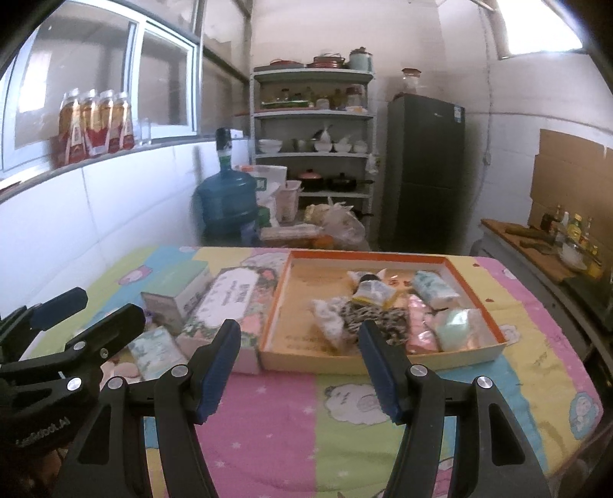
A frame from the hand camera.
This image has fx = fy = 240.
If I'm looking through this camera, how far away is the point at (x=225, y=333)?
Around 10.0 centimeters
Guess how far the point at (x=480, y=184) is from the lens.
Around 146.5 centimeters
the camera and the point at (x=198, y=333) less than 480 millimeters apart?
Yes
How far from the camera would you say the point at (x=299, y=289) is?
Around 36.3 centimeters
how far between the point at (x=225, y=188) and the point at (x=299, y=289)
Around 72.0 centimeters
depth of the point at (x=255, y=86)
Around 152.4 centimeters
